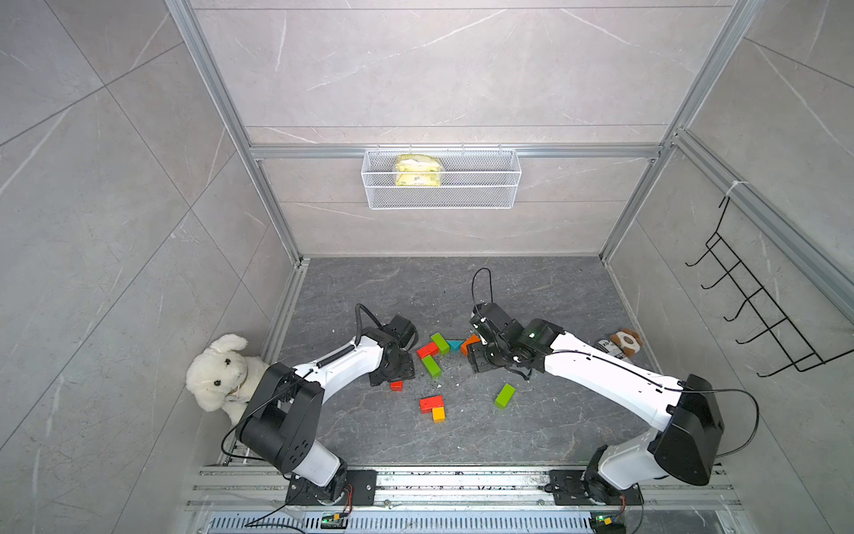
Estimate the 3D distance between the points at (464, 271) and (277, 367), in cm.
80.0
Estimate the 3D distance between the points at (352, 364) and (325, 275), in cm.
69.4
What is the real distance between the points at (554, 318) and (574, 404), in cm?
27.9
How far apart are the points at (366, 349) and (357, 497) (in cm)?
38.9
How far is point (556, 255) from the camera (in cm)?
125.2
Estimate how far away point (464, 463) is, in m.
0.800
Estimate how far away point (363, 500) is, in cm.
73.2
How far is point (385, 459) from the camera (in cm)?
79.6
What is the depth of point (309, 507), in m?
0.737
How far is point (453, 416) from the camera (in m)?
0.859
